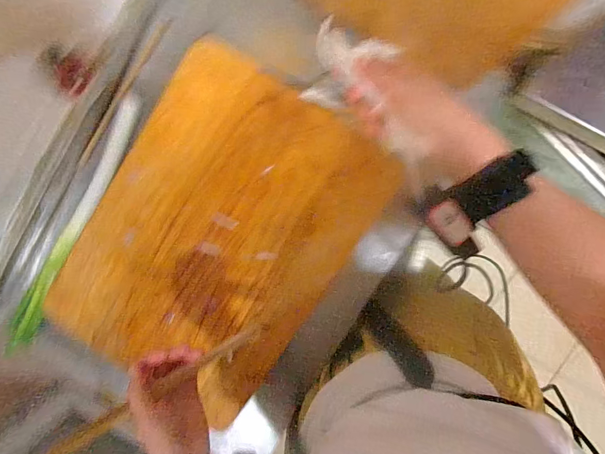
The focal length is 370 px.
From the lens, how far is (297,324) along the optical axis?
1.647ft

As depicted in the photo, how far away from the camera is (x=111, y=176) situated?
49.9cm

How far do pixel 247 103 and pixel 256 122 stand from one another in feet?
0.088

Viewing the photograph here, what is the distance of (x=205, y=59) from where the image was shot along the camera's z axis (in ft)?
1.546

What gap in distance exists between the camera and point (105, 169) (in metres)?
0.501

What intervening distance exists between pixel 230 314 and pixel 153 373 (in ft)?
0.435

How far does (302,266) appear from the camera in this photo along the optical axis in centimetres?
48.9

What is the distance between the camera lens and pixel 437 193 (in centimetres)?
32.6

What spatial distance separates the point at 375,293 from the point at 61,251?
0.445 metres

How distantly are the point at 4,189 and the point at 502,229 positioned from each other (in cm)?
57.4

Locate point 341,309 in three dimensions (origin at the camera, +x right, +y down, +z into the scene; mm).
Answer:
(52, 112, 514)

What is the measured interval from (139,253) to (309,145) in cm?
26.9

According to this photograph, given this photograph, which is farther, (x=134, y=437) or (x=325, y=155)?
(x=325, y=155)

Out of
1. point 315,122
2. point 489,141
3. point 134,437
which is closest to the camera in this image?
point 489,141

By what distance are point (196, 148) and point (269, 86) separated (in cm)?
12.1

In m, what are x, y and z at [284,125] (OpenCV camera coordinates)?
(-0.023, -0.128, 0.468)

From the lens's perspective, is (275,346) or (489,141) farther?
(275,346)

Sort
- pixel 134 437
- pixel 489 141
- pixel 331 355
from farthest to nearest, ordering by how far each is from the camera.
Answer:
pixel 331 355 > pixel 134 437 > pixel 489 141

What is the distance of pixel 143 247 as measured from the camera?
1.616ft

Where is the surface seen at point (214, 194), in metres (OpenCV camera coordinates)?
(-0.113, -0.043, 0.475)

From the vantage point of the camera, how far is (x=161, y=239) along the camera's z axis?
49.1 cm

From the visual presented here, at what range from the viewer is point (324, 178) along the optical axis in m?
0.473

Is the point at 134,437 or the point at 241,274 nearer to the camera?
the point at 134,437
